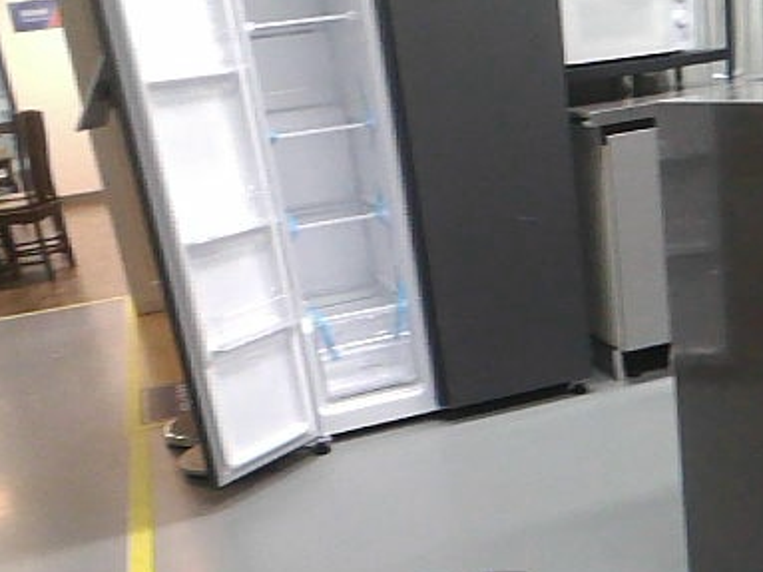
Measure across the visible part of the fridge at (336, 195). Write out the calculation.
Real span ≈ 115.3 cm
Edges: (148, 225), (567, 159)
Span in the image = √((567 − 148)² + (225 − 159)²) = 424 px
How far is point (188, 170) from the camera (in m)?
2.337
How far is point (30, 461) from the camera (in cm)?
306.5
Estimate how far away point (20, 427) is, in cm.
342.7
